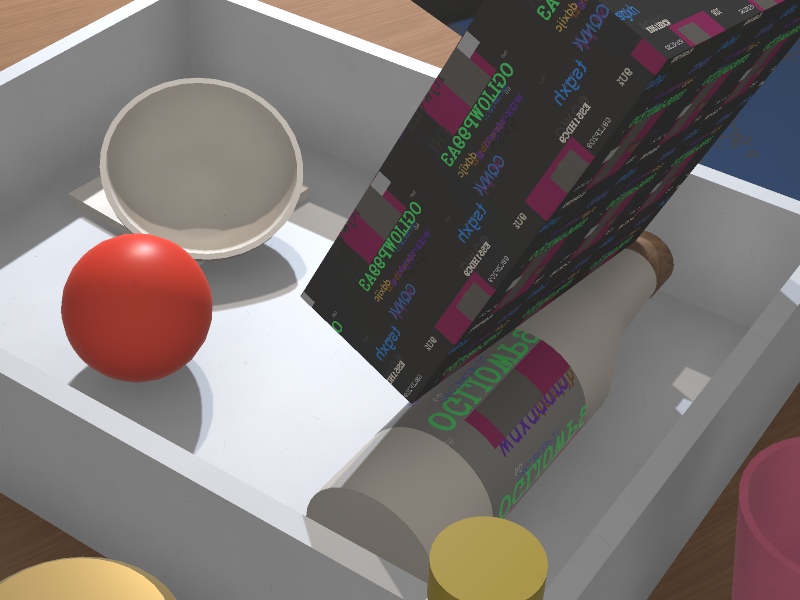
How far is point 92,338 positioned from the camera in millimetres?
613

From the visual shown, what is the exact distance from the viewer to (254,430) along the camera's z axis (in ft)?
2.067

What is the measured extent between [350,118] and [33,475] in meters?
0.295

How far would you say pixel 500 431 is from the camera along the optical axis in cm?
55.7

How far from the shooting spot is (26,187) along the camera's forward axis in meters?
0.756

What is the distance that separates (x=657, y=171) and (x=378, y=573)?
20.2 cm

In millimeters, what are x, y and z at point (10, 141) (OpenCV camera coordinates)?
(-199, -81, 732)

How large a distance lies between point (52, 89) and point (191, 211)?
0.324 feet

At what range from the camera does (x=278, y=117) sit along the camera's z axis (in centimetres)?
73.2

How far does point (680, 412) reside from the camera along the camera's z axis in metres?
0.650

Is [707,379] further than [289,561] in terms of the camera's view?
Yes

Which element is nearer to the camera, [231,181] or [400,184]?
[400,184]

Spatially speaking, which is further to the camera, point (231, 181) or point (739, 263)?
point (231, 181)

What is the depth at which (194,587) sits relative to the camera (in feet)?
1.789

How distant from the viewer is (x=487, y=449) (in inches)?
21.65

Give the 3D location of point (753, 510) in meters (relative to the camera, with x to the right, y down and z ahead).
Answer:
(0.129, 0.077, 0.524)

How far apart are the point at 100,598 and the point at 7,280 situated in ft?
1.093
